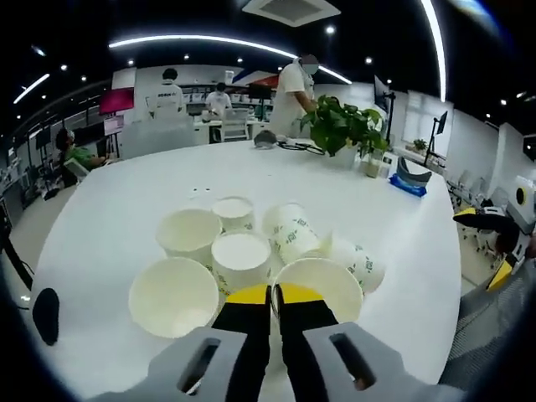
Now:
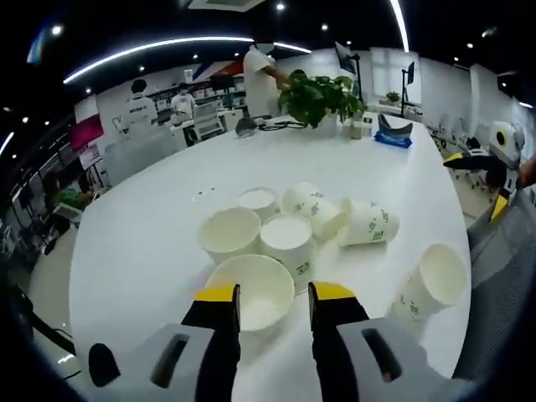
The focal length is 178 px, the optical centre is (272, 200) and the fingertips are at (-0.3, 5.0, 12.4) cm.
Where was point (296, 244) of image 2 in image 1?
[244, 267]
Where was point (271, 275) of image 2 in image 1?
[202, 289]
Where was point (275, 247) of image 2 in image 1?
[219, 262]
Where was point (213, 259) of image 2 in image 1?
[166, 253]
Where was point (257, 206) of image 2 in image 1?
[227, 215]
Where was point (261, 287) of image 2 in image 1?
[190, 297]
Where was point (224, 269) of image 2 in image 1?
[158, 265]
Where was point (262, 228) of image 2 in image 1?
[219, 238]
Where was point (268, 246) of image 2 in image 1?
[213, 258]
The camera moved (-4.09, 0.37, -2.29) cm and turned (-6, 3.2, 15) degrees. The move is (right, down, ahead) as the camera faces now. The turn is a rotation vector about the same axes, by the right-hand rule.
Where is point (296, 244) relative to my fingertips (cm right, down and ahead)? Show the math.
In image 1: (244, 267)
Lens distortion: small
With the camera's turn undone = (244, 267) rotated by (6, -3.2, -15) degrees = (250, 253)
Disparity in x = 250 - 296 = -46 px
Pixels from centre = 250 - 272 = -22 px
Depth = (focal length * move right - pixels from centre * move ahead) / disparity = (178 * (-4.09) - (-22) * (-2.29)) / (-46) = (-728.02 - 50.38) / (-46) = -778.4 / (-46) = 16.9 cm
Right of the camera ≈ 2.4 cm
Down from the camera ≈ 4.3 cm
Offset = (right, down, depth) - fingertips = (2.4, 4.3, 16.9) - (-0.3, 5.0, 12.4) = (2.7, -0.7, 4.5) cm
Between the fingers? no
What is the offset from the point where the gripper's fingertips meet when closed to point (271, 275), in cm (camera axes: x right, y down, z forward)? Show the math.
In image 1: (202, 289)
Lens distortion: too large to triangulate
Depth ≈ 14.4 cm
Right of the camera ≈ 0.0 cm
Down from the camera ≈ 6.5 cm
Offset = (right, down, depth) - fingertips = (0.0, 6.5, 14.4) - (-0.3, 5.0, 12.4) = (0.3, 1.5, 2.0) cm
Between the fingers? no
